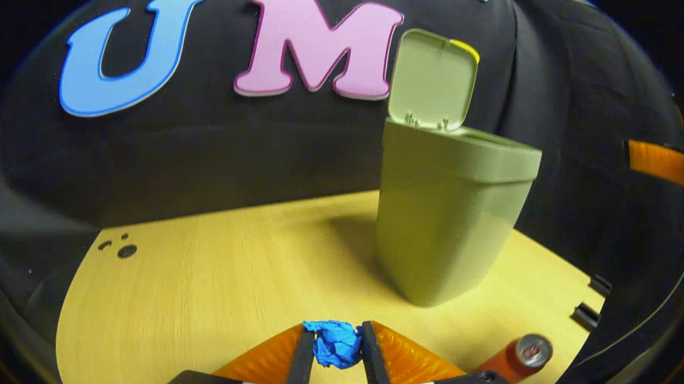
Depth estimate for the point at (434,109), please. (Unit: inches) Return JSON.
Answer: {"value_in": 15.3}
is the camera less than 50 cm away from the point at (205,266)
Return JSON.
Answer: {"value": true}
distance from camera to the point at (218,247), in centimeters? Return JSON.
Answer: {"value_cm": 44.2}
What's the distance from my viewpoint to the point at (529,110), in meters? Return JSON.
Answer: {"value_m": 0.700}
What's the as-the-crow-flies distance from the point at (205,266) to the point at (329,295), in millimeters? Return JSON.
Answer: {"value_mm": 238}
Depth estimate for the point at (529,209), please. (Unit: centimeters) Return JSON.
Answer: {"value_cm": 71.0}
